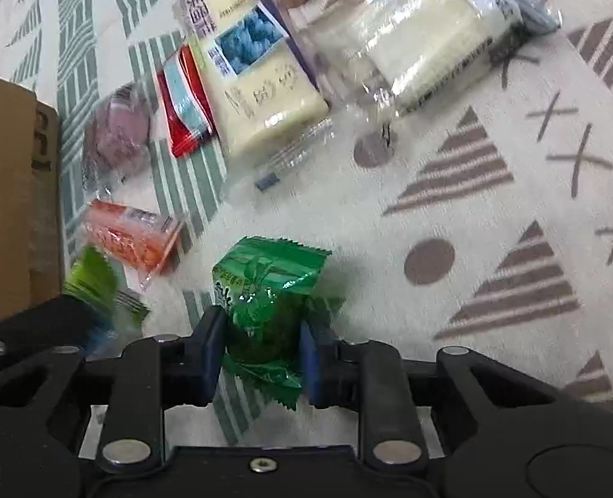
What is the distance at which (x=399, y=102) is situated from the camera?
0.482 feet

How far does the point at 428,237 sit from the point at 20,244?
0.695ft

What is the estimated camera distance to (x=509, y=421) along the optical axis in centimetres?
6.5

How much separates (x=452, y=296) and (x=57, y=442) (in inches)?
4.77

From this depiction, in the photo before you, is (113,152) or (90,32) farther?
(90,32)

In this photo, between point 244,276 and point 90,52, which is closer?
point 244,276

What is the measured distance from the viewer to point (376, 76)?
0.152 m

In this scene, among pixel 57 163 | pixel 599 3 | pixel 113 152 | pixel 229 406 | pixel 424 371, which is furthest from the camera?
pixel 57 163

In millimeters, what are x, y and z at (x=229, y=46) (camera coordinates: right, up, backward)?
(-31, 84, -176)

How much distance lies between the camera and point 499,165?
0.143m

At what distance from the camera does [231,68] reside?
0.568 ft

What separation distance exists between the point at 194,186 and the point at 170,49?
0.315ft

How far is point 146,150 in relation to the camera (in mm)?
218

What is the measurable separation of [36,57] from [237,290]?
0.364m

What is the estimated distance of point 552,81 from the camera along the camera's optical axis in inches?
5.28

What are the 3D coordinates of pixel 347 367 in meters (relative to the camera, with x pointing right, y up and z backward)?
(0.009, -0.026, -0.099)

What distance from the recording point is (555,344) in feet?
0.406

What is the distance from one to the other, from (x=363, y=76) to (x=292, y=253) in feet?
0.234

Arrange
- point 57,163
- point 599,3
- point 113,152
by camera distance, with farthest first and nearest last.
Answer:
1. point 57,163
2. point 113,152
3. point 599,3

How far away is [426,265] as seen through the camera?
150mm

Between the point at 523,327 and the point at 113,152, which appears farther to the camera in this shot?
the point at 113,152

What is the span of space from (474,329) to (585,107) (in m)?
0.081

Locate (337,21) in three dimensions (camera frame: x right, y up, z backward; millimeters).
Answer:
(15, 97, -181)
